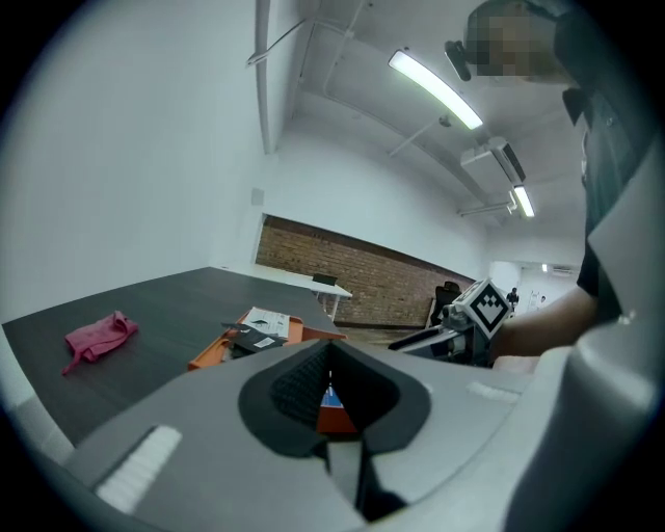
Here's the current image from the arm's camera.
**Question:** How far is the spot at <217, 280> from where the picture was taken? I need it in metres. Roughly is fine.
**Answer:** 0.75 metres.

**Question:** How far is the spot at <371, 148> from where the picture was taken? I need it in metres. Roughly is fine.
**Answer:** 2.03 metres.

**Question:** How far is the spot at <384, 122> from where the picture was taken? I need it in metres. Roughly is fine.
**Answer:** 1.60 metres.

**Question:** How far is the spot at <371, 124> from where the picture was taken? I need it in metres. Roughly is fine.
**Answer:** 1.70 metres.

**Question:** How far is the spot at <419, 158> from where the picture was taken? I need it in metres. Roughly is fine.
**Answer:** 2.07 metres.

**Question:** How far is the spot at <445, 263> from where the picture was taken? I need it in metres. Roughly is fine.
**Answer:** 2.62 metres.

